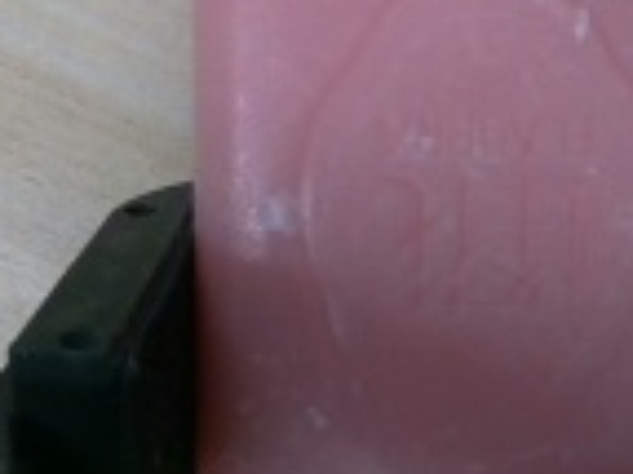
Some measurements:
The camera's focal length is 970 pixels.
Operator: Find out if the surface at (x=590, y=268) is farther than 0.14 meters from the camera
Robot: no
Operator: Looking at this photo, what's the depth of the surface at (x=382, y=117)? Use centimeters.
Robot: That's 7.9 centimeters.
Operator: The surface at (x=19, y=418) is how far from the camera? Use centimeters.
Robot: I'd say 7.2 centimeters.
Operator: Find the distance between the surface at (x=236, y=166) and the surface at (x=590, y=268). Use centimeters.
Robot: approx 3.1 centimeters
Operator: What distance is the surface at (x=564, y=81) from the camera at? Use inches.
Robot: Roughly 3.0 inches.
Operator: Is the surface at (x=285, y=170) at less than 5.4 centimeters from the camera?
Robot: no
